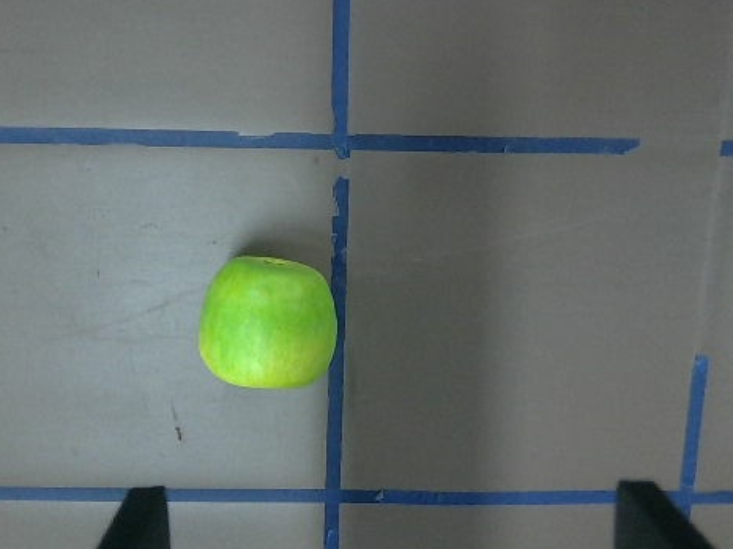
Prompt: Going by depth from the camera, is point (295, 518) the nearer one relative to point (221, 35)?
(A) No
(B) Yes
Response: A

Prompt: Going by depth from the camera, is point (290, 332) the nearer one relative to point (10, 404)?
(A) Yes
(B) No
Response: A

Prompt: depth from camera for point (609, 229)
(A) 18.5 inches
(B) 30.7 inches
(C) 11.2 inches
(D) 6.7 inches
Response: A

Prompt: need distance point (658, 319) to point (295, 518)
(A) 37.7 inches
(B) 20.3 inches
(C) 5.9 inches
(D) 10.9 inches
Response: D

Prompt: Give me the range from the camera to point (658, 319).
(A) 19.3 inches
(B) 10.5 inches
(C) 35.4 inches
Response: A

